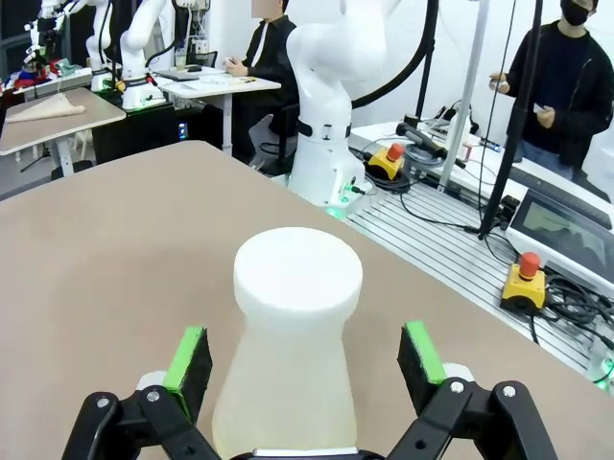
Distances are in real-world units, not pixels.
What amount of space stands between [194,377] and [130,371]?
0.627 ft

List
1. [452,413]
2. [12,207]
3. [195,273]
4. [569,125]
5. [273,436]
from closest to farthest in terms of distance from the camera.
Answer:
[452,413] < [273,436] < [195,273] < [12,207] < [569,125]

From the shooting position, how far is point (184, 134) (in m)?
2.465

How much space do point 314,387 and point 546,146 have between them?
4.988 ft

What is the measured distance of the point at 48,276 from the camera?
1.106ft

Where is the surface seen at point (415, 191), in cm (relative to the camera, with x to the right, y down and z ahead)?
(30.2, -12.3, 91.8)

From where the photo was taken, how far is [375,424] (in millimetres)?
244

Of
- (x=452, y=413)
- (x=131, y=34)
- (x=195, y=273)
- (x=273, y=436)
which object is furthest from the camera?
(x=131, y=34)

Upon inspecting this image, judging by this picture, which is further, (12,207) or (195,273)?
(12,207)

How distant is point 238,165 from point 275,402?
0.529 m

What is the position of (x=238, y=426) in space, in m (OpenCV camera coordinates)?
(-0.037, 0.103, 0.166)

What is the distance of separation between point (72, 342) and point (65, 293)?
7.7 cm

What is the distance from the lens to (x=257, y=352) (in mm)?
139

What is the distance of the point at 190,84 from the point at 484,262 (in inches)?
66.99

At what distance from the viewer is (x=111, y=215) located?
0.456 metres

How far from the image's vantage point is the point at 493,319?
0.346 metres

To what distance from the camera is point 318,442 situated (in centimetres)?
15.9

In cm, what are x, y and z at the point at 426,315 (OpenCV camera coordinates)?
(12.8, 8.5, 34.8)

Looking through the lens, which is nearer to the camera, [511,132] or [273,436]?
[273,436]

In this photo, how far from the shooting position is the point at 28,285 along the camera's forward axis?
1.049 ft

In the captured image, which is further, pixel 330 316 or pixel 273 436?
pixel 273 436

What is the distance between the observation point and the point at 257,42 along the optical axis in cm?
213.7

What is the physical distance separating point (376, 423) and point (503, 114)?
8.030 feet
